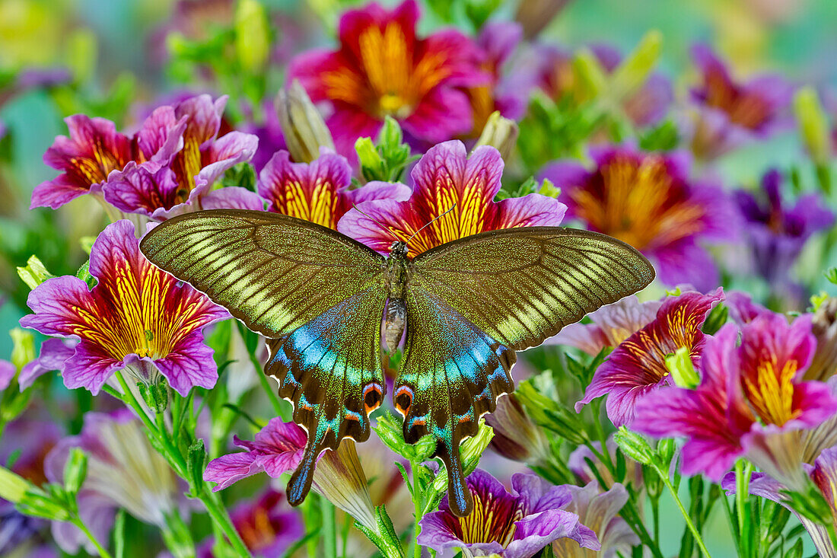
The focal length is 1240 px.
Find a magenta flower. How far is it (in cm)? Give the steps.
Location: (441, 196)
Edge pixels: (339, 223), (563, 205)
Size in pixels = √((563 - 339)² + (223 - 205)²) = 225 px
True size ≈ 4.8 cm
Distance = focal length × true size / size in pixels = 1240 × 4.8 / 225 = 26.5 cm
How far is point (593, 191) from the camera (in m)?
0.342
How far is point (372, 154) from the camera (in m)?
0.280
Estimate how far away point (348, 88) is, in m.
0.340
